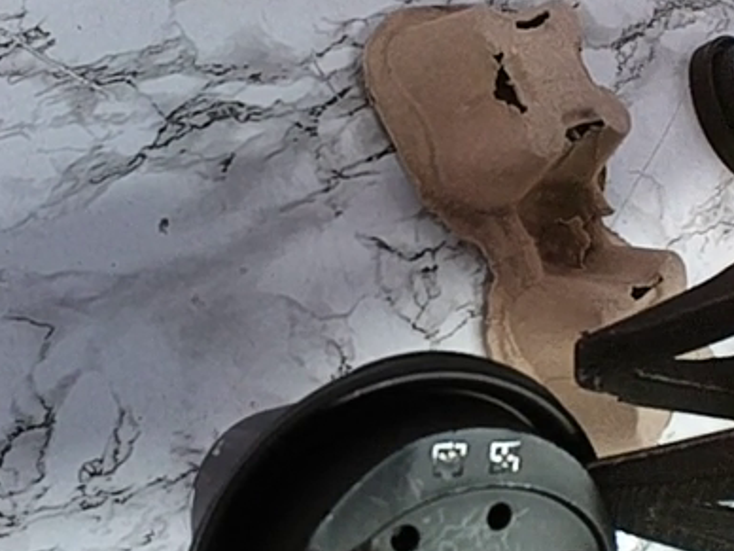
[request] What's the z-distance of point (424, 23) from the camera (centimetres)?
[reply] 22.9 centimetres
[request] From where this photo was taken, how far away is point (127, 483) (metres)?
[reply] 0.189 metres
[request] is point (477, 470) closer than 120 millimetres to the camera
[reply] yes
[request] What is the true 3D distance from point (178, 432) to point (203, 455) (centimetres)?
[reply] 1.1 centimetres
